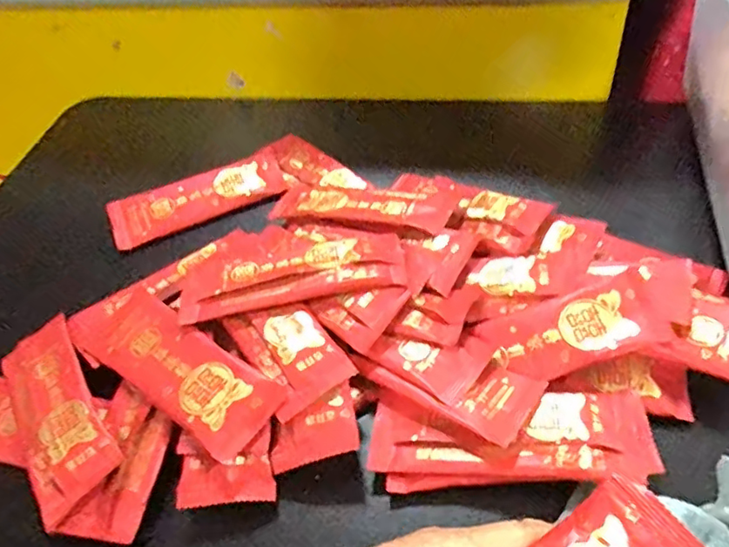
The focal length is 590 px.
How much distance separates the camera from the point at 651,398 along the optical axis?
0.314 m

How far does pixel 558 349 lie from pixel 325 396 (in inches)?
5.21

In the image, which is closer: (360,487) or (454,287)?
(360,487)

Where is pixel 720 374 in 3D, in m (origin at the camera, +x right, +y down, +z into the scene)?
(0.188, 0.054, 0.300)

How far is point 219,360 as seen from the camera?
0.333 meters

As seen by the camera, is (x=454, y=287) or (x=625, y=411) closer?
(x=625, y=411)

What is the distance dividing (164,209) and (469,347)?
0.896 feet

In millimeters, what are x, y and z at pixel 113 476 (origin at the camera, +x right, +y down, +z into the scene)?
(-130, 106, 314)

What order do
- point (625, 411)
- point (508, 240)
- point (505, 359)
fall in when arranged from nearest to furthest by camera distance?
1. point (625, 411)
2. point (505, 359)
3. point (508, 240)

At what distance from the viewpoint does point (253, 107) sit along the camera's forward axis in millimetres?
593

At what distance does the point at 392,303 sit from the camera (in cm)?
34.9

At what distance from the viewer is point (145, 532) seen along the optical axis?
302 mm

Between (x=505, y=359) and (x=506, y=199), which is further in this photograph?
(x=506, y=199)

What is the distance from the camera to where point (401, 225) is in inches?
15.43

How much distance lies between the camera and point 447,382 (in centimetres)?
32.1

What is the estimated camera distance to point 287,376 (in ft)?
1.072

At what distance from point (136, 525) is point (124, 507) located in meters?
0.012

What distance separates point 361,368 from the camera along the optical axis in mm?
334

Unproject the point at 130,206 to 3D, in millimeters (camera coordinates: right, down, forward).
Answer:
(-184, -53, 474)

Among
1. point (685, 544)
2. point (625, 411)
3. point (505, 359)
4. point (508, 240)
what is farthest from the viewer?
point (508, 240)

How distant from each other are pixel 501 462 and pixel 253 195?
0.963 feet

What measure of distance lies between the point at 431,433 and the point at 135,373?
0.175 metres

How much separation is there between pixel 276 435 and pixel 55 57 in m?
0.640
